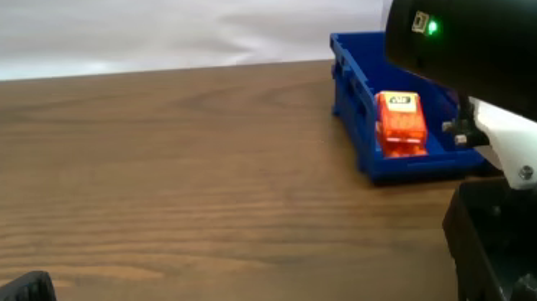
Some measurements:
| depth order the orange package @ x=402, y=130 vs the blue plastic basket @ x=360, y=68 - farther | the blue plastic basket |
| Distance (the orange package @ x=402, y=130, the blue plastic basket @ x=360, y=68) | 120 mm |
